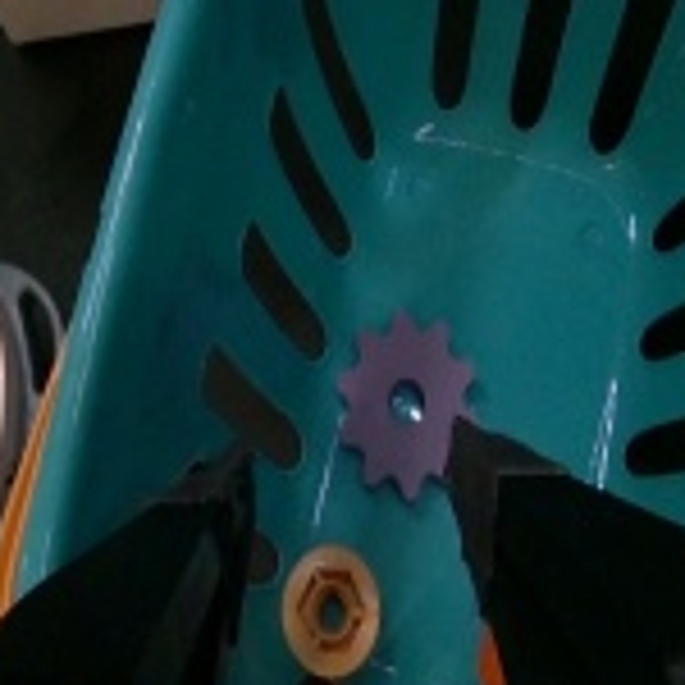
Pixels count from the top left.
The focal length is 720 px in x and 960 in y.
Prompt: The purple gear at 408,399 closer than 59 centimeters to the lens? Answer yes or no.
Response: yes

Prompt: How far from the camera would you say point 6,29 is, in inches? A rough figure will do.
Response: 13

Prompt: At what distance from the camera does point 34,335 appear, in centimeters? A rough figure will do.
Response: 25

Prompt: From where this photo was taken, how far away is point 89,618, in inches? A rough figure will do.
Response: 3

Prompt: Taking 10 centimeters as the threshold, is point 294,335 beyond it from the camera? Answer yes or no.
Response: yes

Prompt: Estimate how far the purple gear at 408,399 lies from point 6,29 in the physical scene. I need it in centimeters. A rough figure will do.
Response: 23

